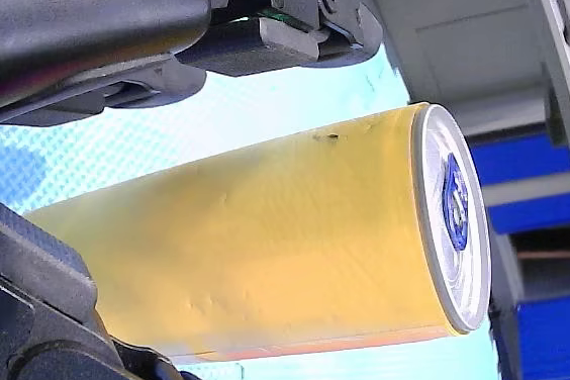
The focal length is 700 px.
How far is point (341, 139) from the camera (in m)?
0.149
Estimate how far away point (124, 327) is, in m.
0.174
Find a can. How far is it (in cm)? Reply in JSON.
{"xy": [338, 235], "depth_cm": 14.3}
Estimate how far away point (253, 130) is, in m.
0.356
